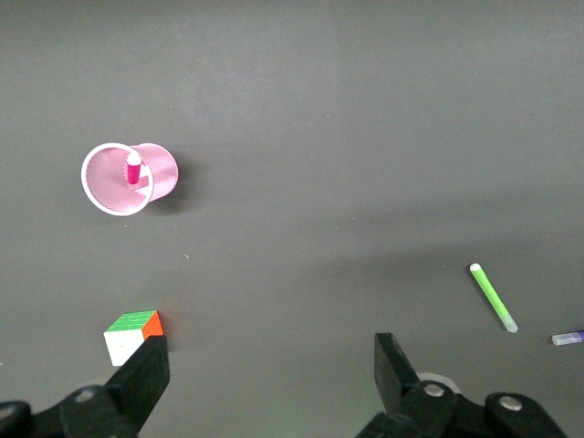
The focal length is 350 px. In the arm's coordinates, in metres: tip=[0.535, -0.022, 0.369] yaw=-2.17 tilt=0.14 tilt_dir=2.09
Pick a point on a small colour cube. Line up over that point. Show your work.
Small colour cube: pixel (134, 328)
Spot straight below the gripper: (303, 211)
Gap right in the picture ≈ -0.257 m
Gap up in the picture ≈ -0.171 m
Picture right, in the arm's axes = (cos(yaw), sin(yaw)) = (cos(-2.17), sin(-2.17)) = (-0.564, -0.826)
Picture up, in the arm's axes = (-sin(yaw), cos(yaw)) = (0.826, -0.564)
Move = gap right * picture right + gap up * picture up = -0.257 * (-0.564, -0.826) + (-0.171) * (0.826, -0.564) = (0.004, 0.309) m
Target = tip + move = (0.535, -0.022) + (0.004, 0.309) = (0.539, 0.287) m
Distance to move = sqrt(0.004^2 + 0.309^2) = 0.309 m
Already lined up (within 0.02 m)? 0.309 >= 0.02, so no
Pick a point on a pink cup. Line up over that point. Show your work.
Pink cup: pixel (108, 189)
Spot straight below the gripper: (303, 211)
Gap right in the picture ≈ -0.256 m
Gap up in the picture ≈ 0.045 m
Picture right, in the arm's axes = (cos(yaw), sin(yaw)) = (cos(-2.17), sin(-2.17)) = (-0.564, -0.826)
Picture up, in the arm's axes = (-sin(yaw), cos(yaw)) = (0.826, -0.564)
Move = gap right * picture right + gap up * picture up = -0.256 * (-0.564, -0.826) + 0.045 * (0.826, -0.564) = (0.182, 0.186) m
Target = tip + move = (0.535, -0.022) + (0.182, 0.186) = (0.717, 0.164) m
Distance to move = sqrt(0.182^2 + 0.186^2) = 0.260 m
Already lined up (within 0.02 m)? 0.260 >= 0.02, so no
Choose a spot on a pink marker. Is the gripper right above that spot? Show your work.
Pink marker: pixel (134, 160)
Spot straight below the gripper: (303, 211)
Gap right in the picture ≈ -0.192 m
Gap up in the picture ≈ 0.083 m
Picture right, in the arm's axes = (cos(yaw), sin(yaw)) = (cos(-2.17), sin(-2.17)) = (-0.564, -0.826)
Picture up, in the arm's axes = (-sin(yaw), cos(yaw)) = (0.826, -0.564)
Move = gap right * picture right + gap up * picture up = -0.192 * (-0.564, -0.826) + 0.083 * (0.826, -0.564) = (0.177, 0.112) m
Target = tip + move = (0.535, -0.022) + (0.177, 0.112) = (0.712, 0.090) m
Distance to move = sqrt(0.177^2 + 0.112^2) = 0.209 m
Lined up (within 0.02 m)? 0.209 >= 0.02, so no
